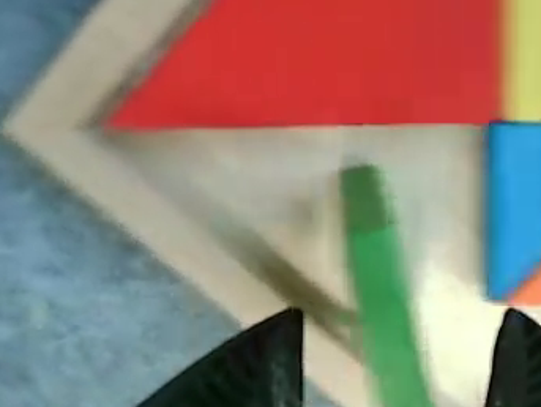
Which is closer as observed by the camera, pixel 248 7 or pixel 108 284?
pixel 248 7

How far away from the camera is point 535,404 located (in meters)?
0.095

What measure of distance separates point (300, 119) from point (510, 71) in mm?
37

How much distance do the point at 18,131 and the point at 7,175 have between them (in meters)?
0.013

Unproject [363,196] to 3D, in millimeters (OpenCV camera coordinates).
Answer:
(16, -1, 124)

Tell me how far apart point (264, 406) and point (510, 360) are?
3.7 centimetres

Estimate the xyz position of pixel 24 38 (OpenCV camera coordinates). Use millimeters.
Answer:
(-42, -29, 130)

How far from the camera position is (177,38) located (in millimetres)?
121

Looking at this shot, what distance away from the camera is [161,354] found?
147 mm

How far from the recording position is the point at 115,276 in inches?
5.62

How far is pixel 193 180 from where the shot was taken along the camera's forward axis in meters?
0.133

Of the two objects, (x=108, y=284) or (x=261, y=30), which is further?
(x=108, y=284)

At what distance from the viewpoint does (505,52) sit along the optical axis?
0.116m

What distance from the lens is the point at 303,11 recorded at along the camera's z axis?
11.6 centimetres

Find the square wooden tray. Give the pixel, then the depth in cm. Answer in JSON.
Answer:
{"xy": [133, 201], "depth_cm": 13.1}

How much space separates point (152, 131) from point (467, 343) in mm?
74

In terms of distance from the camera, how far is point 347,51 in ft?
0.386
